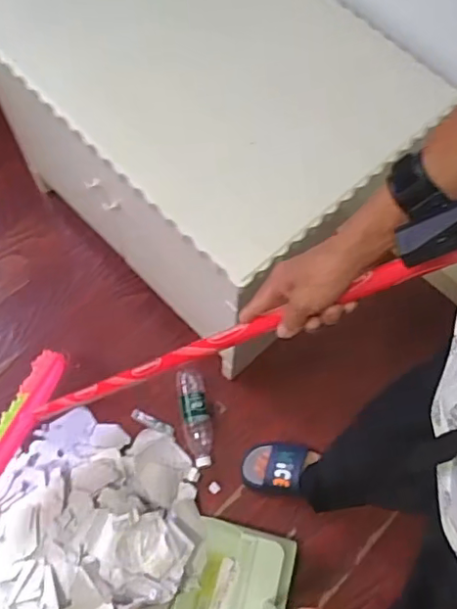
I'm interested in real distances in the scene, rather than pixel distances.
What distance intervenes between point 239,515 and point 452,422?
2.995ft

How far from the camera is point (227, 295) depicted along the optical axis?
40.24 inches

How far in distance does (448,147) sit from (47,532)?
1038mm

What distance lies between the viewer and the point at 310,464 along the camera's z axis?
1266 mm

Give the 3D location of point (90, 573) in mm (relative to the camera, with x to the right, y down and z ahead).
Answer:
(-267, 526, 1111)

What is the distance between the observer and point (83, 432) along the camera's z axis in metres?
1.36

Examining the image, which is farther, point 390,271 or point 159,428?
point 159,428

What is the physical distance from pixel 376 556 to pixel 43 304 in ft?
3.35

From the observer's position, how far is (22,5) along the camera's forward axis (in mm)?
1231

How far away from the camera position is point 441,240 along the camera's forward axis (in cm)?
45.0

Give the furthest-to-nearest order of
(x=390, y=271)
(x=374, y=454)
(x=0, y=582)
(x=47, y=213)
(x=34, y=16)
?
(x=47, y=213)
(x=34, y=16)
(x=0, y=582)
(x=374, y=454)
(x=390, y=271)

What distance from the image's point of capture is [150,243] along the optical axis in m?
1.22

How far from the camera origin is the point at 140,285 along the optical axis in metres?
1.54

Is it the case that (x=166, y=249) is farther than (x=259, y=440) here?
No

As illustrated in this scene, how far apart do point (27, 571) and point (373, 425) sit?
71.6 cm

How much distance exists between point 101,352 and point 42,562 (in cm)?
56.9

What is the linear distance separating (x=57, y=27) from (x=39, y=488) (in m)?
0.99

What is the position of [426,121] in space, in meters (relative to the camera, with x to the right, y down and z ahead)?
(0.380, -0.347, 1.089)

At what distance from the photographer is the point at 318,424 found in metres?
1.33

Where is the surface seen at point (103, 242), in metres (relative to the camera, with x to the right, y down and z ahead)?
(-0.338, -0.166, 1.588)

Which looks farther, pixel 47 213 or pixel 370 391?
pixel 47 213

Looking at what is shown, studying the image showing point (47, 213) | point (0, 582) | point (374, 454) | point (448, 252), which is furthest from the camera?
point (47, 213)

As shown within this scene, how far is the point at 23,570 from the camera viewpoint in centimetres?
109.8
